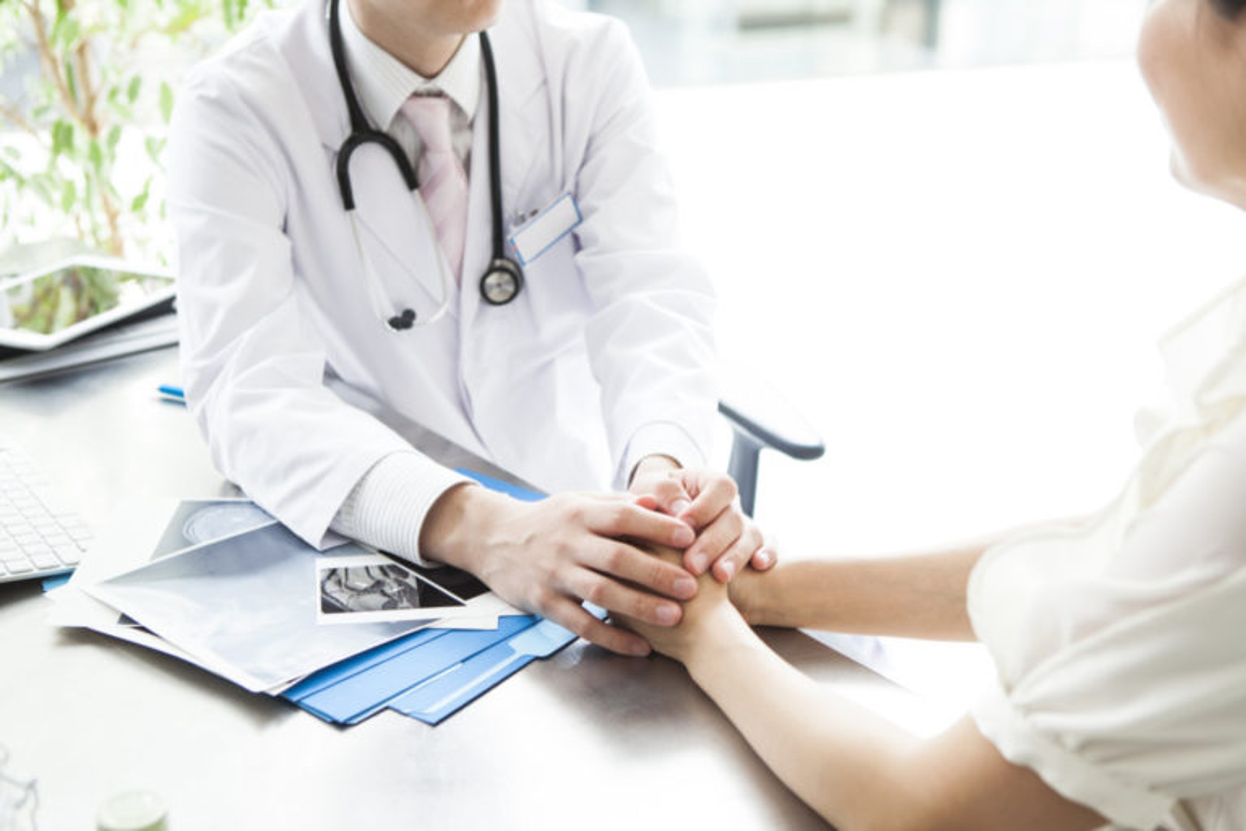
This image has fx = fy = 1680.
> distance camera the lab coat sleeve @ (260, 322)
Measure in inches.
approximately 57.4 inches
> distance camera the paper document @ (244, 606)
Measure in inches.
approximately 48.7 inches
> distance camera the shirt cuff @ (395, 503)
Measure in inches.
approximately 51.9 inches
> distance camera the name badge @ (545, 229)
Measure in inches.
approximately 64.1 inches
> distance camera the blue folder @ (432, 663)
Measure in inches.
approximately 47.0 inches
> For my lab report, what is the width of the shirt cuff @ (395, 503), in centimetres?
approximately 9.0 centimetres
